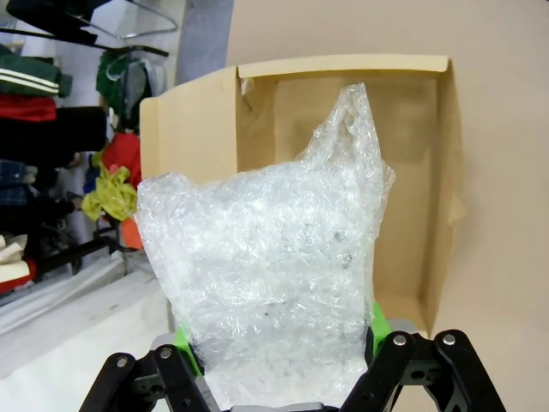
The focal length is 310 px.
The box at (430, 172) lies at roughly 29.5 centimetres from the camera.
The spot at pixel (390, 377) lies at roughly 8.0 centimetres from the camera.
From the viewpoint of this photo, the wrapped clock at (265, 257) is 9.8 centimetres away.
Measured from the camera, the closer of the spot at pixel (159, 291) and the spot at pixel (490, 139) is the spot at pixel (490, 139).
By my estimate, the spot at pixel (368, 168) is 9.6 centimetres from the camera.
